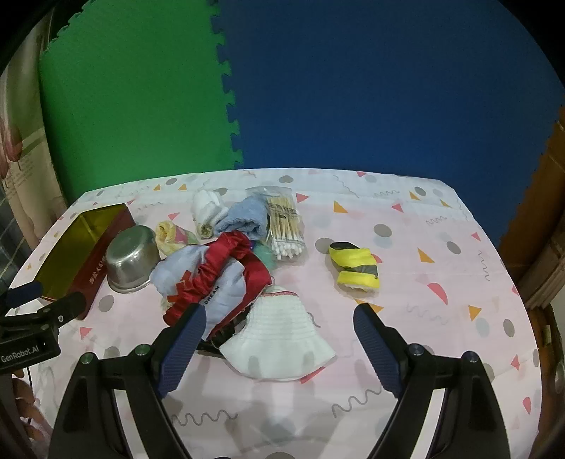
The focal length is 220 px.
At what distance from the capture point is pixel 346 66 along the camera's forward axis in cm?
31.8

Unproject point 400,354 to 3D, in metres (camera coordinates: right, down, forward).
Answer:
(0.047, 0.042, 0.065)

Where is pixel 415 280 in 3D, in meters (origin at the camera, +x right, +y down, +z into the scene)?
(0.185, 0.050, 0.248)

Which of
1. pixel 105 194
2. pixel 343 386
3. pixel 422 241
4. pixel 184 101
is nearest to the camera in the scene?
pixel 343 386

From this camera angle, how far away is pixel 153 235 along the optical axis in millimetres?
297

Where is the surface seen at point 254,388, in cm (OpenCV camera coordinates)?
(-2.3, 13.7, 17.2)

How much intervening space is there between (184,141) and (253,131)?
0.178 metres

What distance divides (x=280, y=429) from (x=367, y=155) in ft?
1.714

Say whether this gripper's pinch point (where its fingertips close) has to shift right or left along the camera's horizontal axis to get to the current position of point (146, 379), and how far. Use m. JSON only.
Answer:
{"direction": "left", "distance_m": 0.047}

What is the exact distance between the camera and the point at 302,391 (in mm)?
168

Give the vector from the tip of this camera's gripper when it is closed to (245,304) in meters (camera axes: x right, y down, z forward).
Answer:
(-0.032, 0.022, 0.071)

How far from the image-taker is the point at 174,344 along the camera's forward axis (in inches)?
2.92

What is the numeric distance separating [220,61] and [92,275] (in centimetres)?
47.6

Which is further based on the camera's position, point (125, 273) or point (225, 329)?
point (125, 273)

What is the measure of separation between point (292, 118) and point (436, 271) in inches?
15.98

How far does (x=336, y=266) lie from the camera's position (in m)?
0.278

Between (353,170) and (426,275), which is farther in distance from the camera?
(353,170)

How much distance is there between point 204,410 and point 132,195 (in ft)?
1.762

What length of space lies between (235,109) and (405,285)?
1.548 feet

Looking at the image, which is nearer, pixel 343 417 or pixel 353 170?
pixel 343 417

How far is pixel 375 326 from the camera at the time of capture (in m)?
0.086

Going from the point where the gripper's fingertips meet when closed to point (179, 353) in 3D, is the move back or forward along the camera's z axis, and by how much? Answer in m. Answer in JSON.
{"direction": "back", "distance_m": 0.052}

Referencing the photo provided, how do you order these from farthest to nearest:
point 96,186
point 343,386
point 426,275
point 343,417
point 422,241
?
point 96,186, point 422,241, point 426,275, point 343,386, point 343,417

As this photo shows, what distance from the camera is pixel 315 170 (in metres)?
0.474

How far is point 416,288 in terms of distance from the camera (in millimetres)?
240

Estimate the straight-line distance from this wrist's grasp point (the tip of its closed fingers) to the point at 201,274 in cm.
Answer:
9.8

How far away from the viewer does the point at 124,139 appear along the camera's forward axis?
457 mm
